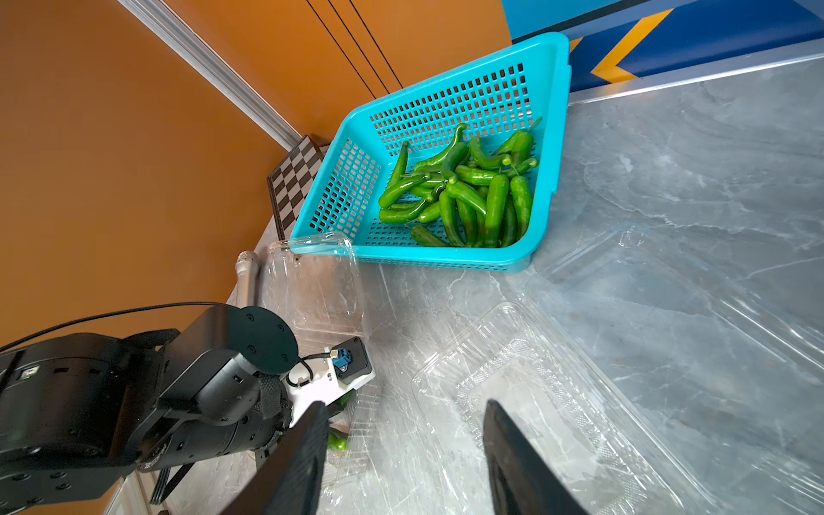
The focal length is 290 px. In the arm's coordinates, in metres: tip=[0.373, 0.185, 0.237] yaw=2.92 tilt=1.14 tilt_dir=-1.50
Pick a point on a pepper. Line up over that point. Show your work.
Pepper: pixel (430, 162)
Going straight down, the gripper lands at: (542, 444)
Error right in the picture ≈ -0.073 m
Error up in the picture ≈ 0.352 m
Picture right, in the arm's axes = (cos(yaw), sin(yaw)) = (cos(2.92), sin(2.92)) = (-0.976, 0.220)
Picture up, in the arm's axes = (-sin(yaw), cos(yaw)) = (-0.220, -0.976)
Move = error right * picture right + error up * picture up = -0.073 * (-0.976, 0.220) + 0.352 * (-0.220, -0.976) = (-0.006, -0.360) m
New position = tip + move = (0.373, 0.185) + (-0.006, -0.360) = (0.367, -0.175) m
Distance to move = sqrt((-0.006)^2 + (-0.360)^2) = 0.360 m
Lined up before moving (within 0.02 m)? 0.360 >= 0.02, so no
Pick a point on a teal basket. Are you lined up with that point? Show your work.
Teal basket: pixel (496, 93)
Going straight down, the gripper lands at: (542, 444)
Error right in the picture ≈ 0.045 m (as if seen from straight overhead; perspective puts the point's pixel left of the landing spot)
Error up in the picture ≈ 0.363 m
Picture right, in the arm's axes = (cos(yaw), sin(yaw)) = (cos(2.92), sin(2.92)) = (-0.976, 0.220)
Picture up, in the arm's axes = (-sin(yaw), cos(yaw)) = (-0.220, -0.976)
Move = error right * picture right + error up * picture up = 0.045 * (-0.976, 0.220) + 0.363 * (-0.220, -0.976) = (-0.124, -0.344) m
New position = tip + move = (0.373, 0.185) + (-0.124, -0.344) = (0.249, -0.159) m
Distance to move = sqrt((-0.124)^2 + (-0.344)^2) = 0.366 m
Lined up (within 0.02 m)? 0.366 >= 0.02, so no
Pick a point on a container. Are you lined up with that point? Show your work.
Container: pixel (656, 380)
Going straight down, the gripper lands at: (542, 444)
Error right in the picture ≈ 0.097 m
Error up in the picture ≈ 0.040 m
Picture right, in the arm's axes = (cos(yaw), sin(yaw)) = (cos(2.92), sin(2.92)) = (-0.976, 0.220)
Picture up, in the arm's axes = (-sin(yaw), cos(yaw)) = (-0.220, -0.976)
Move = error right * picture right + error up * picture up = 0.097 * (-0.976, 0.220) + 0.040 * (-0.220, -0.976) = (-0.103, -0.018) m
New position = tip + move = (0.373, 0.185) + (-0.103, -0.018) = (0.270, 0.167) m
Distance to move = sqrt((-0.103)^2 + (-0.018)^2) = 0.105 m
Lined up (within 0.02 m)? 0.105 >= 0.02, so no
